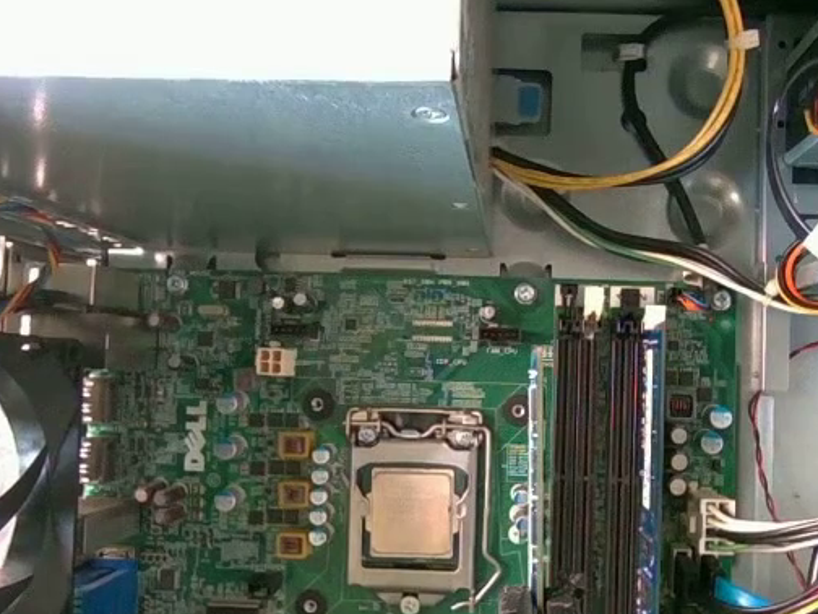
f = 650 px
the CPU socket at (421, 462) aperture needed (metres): 0.046
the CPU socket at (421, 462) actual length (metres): 0.068
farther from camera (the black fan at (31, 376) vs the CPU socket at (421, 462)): CPU socket
